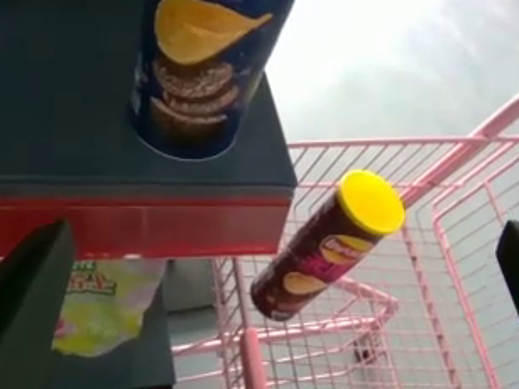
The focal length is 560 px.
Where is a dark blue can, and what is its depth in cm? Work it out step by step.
Pixel: (208, 46)
Endpoints: (144, 12), (262, 63)
Size in pixels = √((262 − 144)² + (63 − 12)²) = 129 px
True size ≈ 5.8 cm
Distance = focal length × true size / size in pixels = 560 × 5.8 / 129 = 25.2 cm
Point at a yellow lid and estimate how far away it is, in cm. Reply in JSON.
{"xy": [372, 203], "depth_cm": 51.0}
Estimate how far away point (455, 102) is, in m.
1.97
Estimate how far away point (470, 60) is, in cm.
211.5
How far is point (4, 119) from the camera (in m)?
0.30
